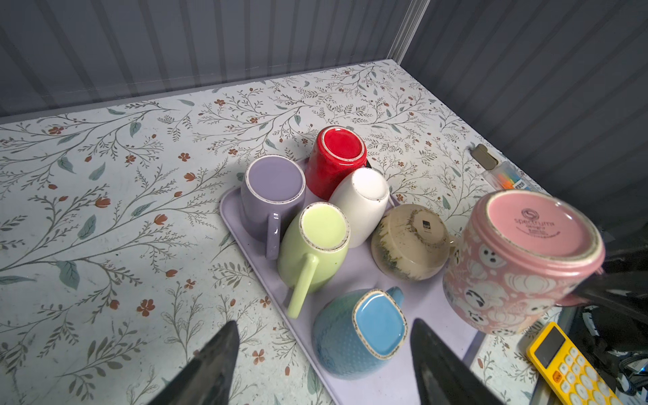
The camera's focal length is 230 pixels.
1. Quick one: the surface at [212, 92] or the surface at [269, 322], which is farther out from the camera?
the surface at [212, 92]
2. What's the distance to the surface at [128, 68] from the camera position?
~15.6 inches
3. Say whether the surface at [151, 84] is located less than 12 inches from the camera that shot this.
no
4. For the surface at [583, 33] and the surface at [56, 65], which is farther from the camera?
the surface at [583, 33]
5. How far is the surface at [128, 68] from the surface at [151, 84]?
~1.6 inches
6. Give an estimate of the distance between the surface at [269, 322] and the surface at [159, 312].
~4.8 inches
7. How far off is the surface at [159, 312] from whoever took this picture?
~10.0 inches
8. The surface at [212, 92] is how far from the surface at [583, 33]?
~30.8 inches
